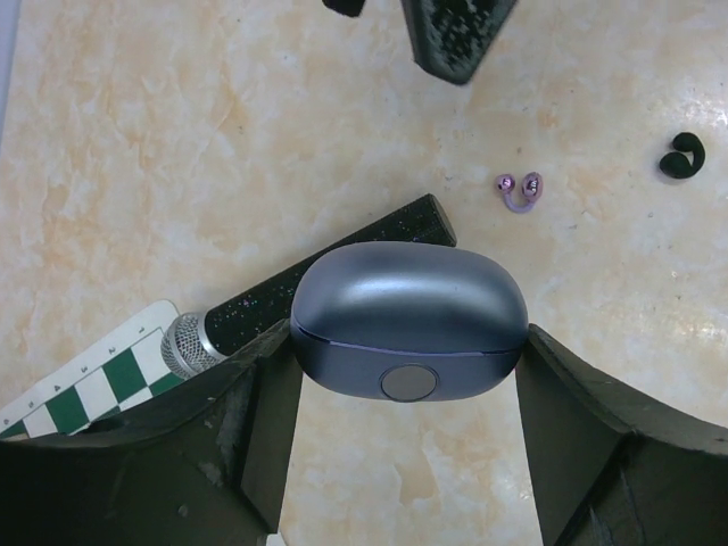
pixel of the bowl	not found
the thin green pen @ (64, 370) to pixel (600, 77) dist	thin green pen not visible
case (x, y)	(408, 313)
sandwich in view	no
